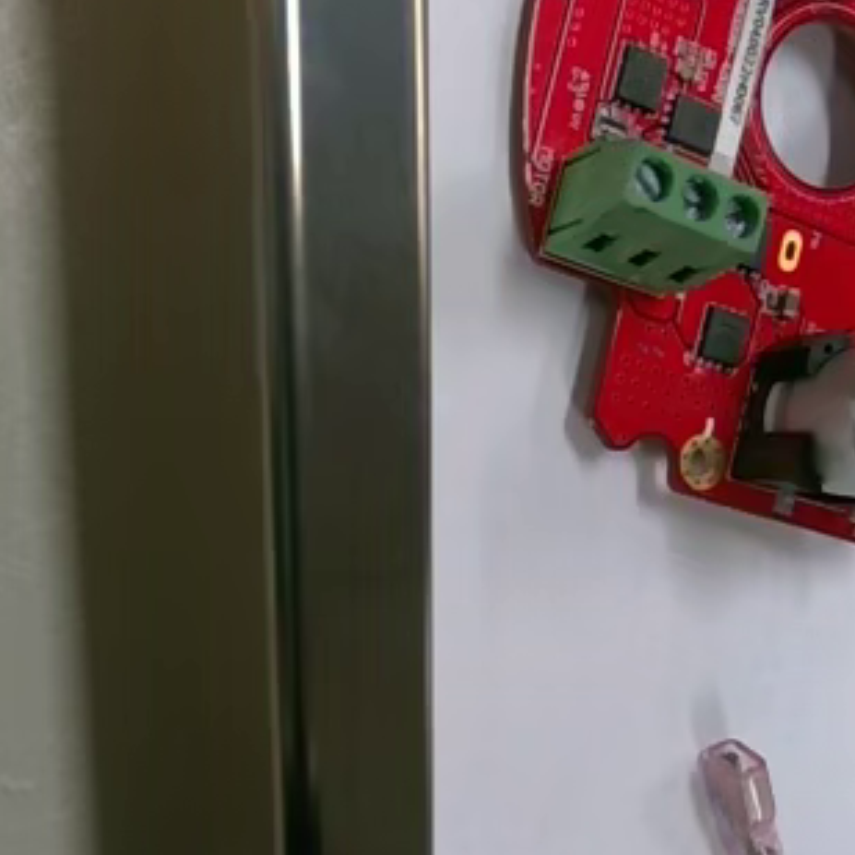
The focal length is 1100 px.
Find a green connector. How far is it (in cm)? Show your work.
Location: (643, 214)
Opposite edges: (560, 189), (759, 256)
Apparent size = sqrt((759 - 560)^2 + (256 - 189)^2) = 210 px
Actual size: about 2.0 cm
Depth = focal length * actual size / apparent size = 1100 * 2.0 / 210 = 10.5 cm
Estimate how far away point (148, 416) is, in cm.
9.8
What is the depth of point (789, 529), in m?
0.138
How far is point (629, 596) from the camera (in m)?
0.127
